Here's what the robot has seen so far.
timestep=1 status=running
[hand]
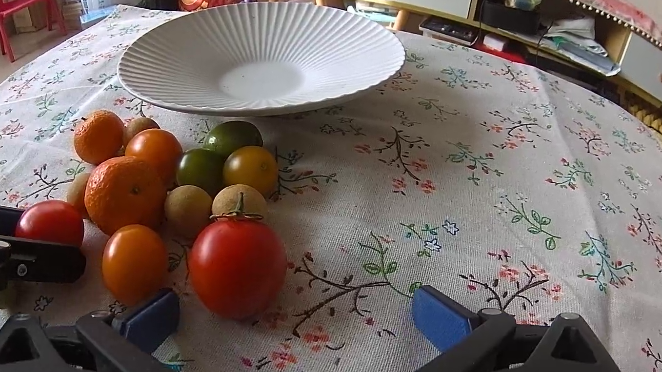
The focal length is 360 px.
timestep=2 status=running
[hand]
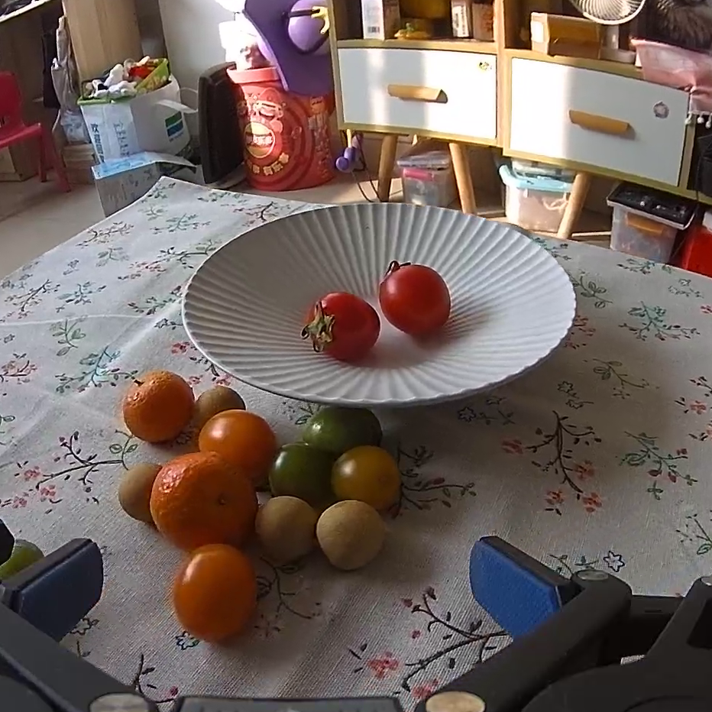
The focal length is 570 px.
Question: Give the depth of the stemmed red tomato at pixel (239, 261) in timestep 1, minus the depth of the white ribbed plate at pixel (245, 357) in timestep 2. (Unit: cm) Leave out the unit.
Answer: -13.6

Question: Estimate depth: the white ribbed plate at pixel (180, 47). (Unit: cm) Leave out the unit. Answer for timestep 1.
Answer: 27.4

